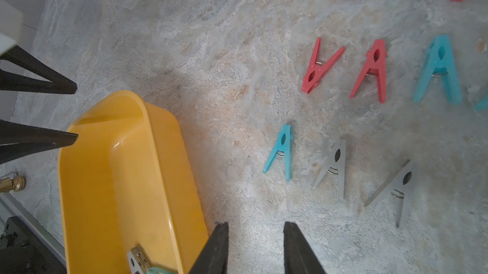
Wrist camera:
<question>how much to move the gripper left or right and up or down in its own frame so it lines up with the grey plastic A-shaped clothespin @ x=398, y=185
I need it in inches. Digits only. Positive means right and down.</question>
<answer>4.7, 1.2</answer>
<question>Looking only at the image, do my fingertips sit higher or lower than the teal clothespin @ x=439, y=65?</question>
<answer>lower</answer>
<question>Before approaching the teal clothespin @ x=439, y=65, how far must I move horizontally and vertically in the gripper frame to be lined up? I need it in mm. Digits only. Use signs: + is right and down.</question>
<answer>153, -55</answer>
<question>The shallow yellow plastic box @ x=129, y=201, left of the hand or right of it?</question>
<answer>left</answer>
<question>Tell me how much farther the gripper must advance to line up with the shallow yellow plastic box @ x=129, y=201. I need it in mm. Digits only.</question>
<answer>138</answer>
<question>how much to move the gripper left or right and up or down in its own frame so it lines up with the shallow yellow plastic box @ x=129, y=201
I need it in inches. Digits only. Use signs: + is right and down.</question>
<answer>-7.3, 5.3</answer>
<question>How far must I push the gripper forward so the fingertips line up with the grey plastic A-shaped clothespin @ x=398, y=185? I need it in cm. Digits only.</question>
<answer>6.2</answer>
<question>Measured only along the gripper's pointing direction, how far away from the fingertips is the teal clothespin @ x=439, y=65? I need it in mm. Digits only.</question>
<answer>103</answer>
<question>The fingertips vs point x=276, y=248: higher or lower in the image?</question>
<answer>higher</answer>
